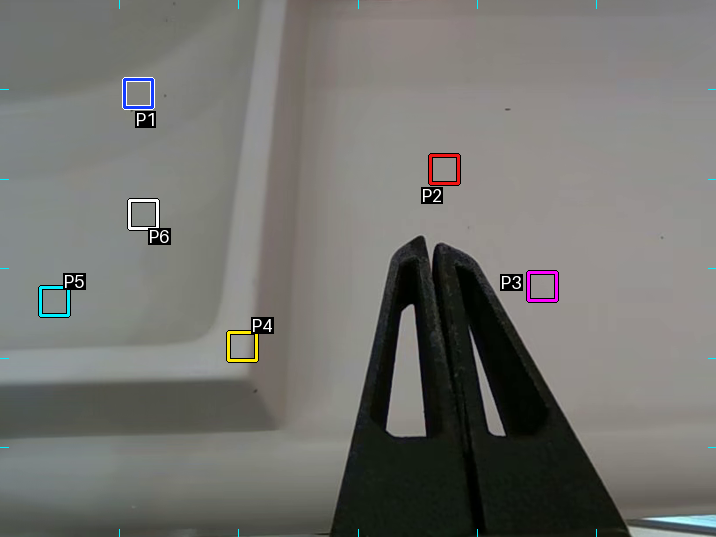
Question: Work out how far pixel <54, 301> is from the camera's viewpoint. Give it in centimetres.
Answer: 33.9 centimeters or so.

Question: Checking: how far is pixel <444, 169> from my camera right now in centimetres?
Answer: I'd estimate 32.9 centimeters.

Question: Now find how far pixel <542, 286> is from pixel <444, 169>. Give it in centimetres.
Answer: Somewhere around 9.4 centimeters.

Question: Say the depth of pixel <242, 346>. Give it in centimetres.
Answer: Approximately 21.6 centimeters.

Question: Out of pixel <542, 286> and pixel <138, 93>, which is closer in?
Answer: Going with pixel <542, 286>.

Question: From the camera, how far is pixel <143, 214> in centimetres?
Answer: The depth is 36.5 centimeters.

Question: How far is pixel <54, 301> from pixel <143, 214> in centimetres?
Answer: Estimated: 7.3 centimeters.

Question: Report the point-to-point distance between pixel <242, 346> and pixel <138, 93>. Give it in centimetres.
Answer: About 29.8 centimeters apart.

